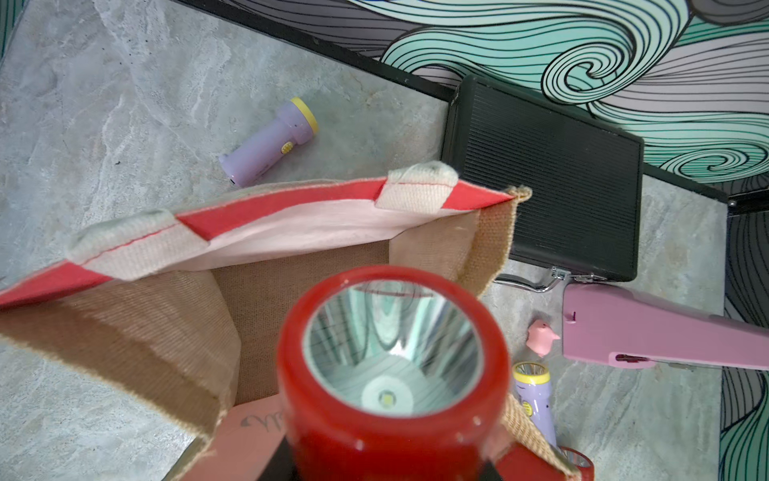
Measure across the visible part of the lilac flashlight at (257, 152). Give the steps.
Physical span ≈ 12.1 cm
Edges: (228, 176), (310, 111)
Span in the image = √((310 − 228)² + (176 − 111)²) = 105 px
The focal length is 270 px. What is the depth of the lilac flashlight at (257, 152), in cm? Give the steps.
Depth = focal length × physical span ÷ span in the image = 270 × 12.1 ÷ 105 = 31.1 cm
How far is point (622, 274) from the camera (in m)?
0.373
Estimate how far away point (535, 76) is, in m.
0.394
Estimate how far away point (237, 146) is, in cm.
34.6
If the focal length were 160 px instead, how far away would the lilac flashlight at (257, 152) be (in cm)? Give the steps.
Depth = focal length × physical span ÷ span in the image = 160 × 12.1 ÷ 105 = 18.4 cm
